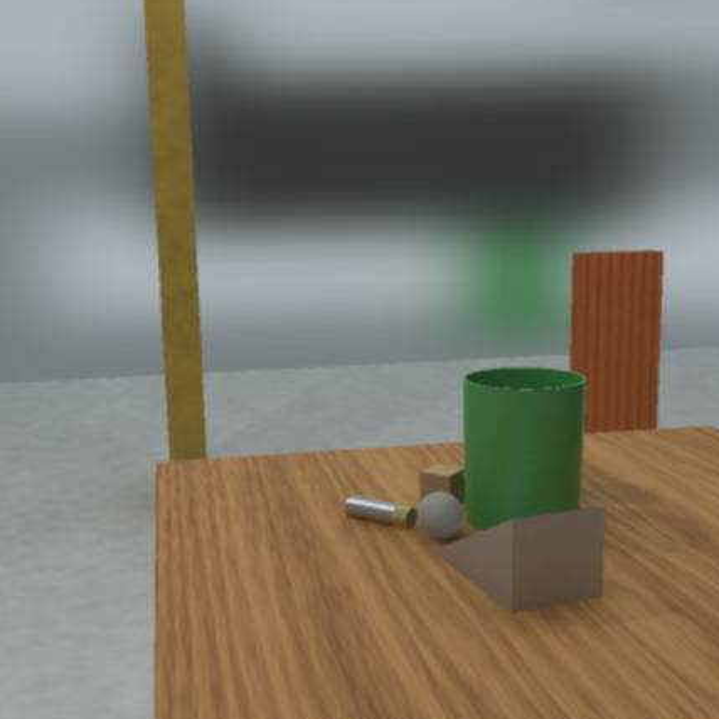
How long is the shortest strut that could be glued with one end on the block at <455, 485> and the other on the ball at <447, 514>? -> About 6.4 centimetres.
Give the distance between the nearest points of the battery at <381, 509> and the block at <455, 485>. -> About 5.9 centimetres.
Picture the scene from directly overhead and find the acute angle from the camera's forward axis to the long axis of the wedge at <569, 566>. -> About 20 degrees.
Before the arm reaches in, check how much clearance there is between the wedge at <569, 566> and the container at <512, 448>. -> About 0.6 centimetres.
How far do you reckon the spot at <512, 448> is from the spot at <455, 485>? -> About 12.4 centimetres.
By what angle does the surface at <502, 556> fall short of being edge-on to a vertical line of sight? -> About 0 degrees.
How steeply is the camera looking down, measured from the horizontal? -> About 9 degrees.
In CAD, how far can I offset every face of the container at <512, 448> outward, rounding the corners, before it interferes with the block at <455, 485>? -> About 1.9 centimetres.
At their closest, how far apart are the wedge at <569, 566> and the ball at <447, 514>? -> About 1.5 centimetres.
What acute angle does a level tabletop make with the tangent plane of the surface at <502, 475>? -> About 89 degrees.
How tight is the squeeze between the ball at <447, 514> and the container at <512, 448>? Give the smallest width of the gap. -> About 2.1 centimetres.
